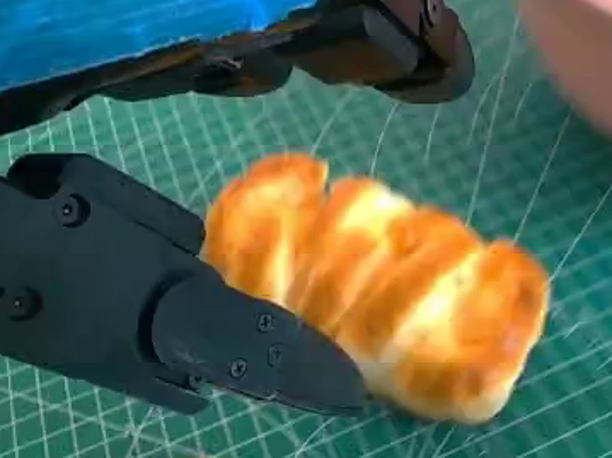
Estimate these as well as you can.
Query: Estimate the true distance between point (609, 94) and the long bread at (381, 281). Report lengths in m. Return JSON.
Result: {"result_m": 0.092}
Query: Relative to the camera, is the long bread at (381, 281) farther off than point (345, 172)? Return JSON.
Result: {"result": false}
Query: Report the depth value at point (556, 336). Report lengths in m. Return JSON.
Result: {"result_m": 0.223}
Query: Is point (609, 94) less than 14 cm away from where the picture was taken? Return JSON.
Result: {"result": false}
